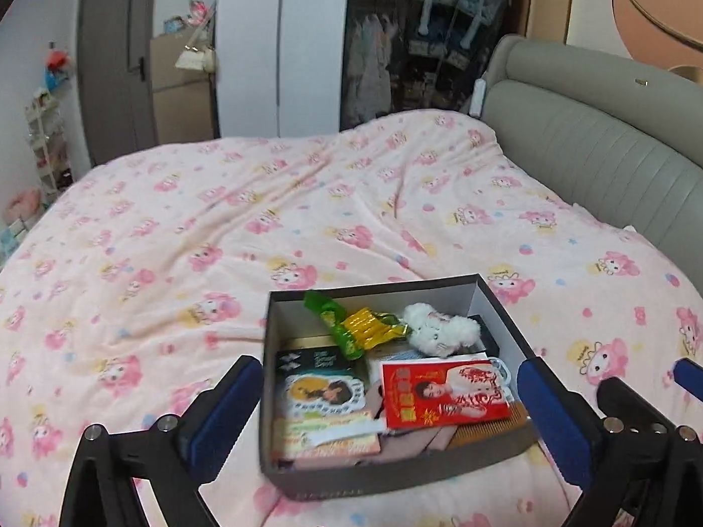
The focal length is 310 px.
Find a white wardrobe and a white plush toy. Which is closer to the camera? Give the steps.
White wardrobe: pixel (284, 39), depth ≈ 133.9 cm
White plush toy: pixel (442, 329), depth ≈ 39.1 cm
Comparison: 39.1 < 133.9
Closer to the camera: white plush toy
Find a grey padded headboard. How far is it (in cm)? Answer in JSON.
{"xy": [615, 165], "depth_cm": 62.2}
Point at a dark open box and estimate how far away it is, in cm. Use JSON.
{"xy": [390, 476], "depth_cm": 25.6}
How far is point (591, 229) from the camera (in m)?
0.567
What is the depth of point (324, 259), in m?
0.590
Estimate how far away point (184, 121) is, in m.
1.518
